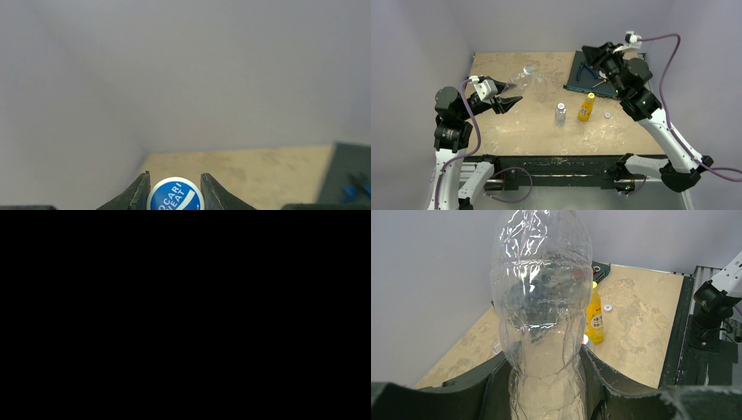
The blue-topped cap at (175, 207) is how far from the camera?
It's about 4 inches away.
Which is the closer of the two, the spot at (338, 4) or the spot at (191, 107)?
That's the spot at (338, 4).
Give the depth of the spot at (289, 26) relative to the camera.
Somewhere near 21 inches.
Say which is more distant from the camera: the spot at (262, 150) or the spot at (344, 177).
The spot at (262, 150) is more distant.
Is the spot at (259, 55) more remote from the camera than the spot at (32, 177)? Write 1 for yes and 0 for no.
0
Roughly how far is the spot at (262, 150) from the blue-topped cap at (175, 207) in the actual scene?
Straight line: 28 inches.
